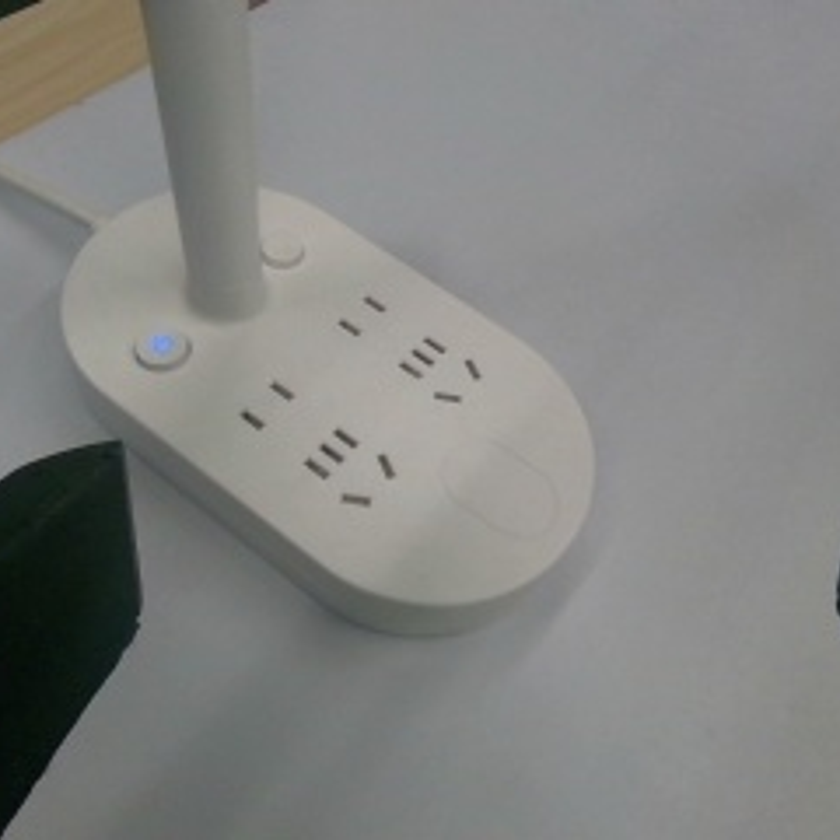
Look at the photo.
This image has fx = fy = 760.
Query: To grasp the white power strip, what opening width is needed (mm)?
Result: It measures about 101 mm.
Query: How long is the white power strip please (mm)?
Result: Roughly 173 mm.
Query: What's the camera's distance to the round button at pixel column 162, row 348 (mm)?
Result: Around 222 mm.
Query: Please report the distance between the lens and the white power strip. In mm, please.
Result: Close to 221 mm.
